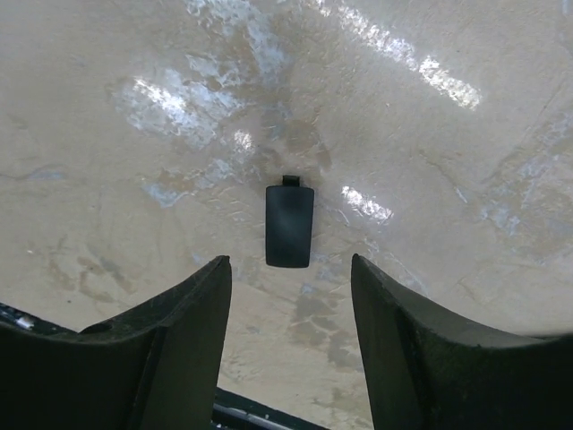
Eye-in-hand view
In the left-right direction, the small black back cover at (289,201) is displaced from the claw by 1 mm left.
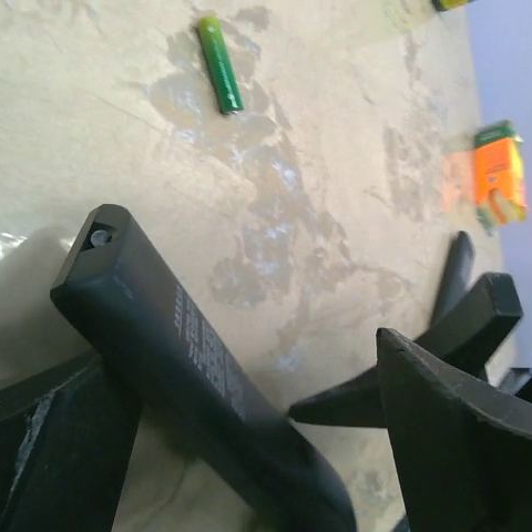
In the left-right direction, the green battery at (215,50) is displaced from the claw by 24 mm left.
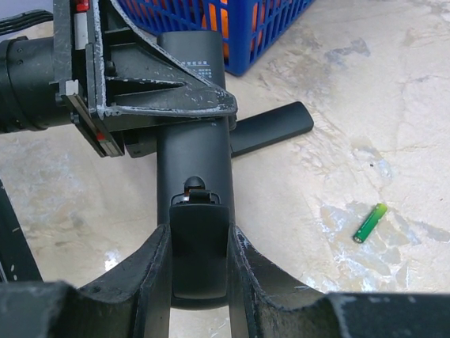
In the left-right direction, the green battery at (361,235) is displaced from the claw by 144 mm right.
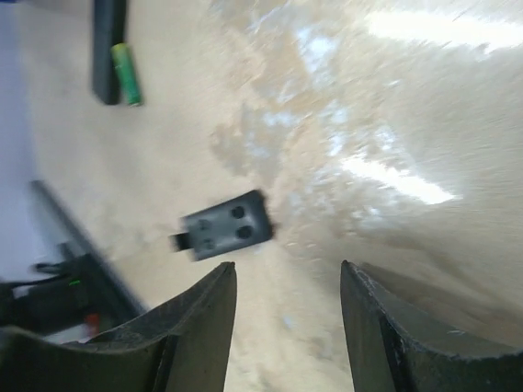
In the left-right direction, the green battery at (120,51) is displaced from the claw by 120 mm left.
